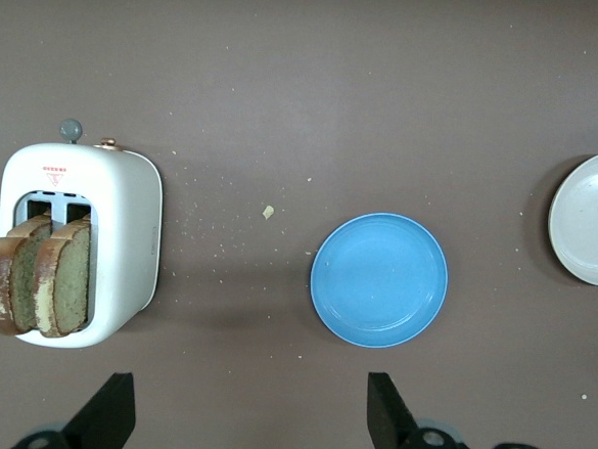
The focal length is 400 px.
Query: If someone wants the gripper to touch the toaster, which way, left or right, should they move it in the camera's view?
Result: left
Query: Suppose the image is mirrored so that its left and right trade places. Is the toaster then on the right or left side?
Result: right
